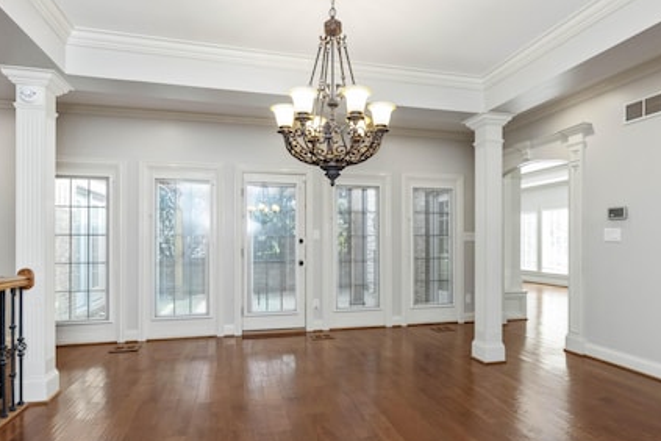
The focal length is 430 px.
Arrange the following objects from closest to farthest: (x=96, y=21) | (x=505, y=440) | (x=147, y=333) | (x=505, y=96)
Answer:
(x=505, y=440), (x=96, y=21), (x=505, y=96), (x=147, y=333)

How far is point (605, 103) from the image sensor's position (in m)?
4.41

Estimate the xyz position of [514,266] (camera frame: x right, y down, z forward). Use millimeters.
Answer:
(3032, 768, 6931)

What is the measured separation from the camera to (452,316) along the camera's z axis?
20.5ft

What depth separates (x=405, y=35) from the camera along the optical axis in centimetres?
339

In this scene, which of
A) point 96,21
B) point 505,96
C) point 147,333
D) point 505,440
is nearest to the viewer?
point 505,440

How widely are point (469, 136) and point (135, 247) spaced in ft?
15.9

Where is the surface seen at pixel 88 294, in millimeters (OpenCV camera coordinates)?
(-2892, 900, 5177)

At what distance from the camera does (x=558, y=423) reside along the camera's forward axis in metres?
2.85

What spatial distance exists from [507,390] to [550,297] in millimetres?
6608

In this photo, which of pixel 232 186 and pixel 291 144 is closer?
pixel 291 144

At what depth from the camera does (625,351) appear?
13.3ft

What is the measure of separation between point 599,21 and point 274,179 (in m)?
3.84

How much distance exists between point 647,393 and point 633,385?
190 mm

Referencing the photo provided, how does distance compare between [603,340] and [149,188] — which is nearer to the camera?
[603,340]

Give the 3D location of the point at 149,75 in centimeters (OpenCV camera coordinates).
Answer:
(-145, -115, 356)

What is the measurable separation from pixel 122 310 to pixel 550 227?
38.0 ft

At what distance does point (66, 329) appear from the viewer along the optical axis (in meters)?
5.07

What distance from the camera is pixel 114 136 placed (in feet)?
17.3

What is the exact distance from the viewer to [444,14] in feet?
10.2

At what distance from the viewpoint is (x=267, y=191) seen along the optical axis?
572 centimetres

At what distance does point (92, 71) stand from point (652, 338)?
5.31m

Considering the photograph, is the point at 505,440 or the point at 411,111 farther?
the point at 411,111
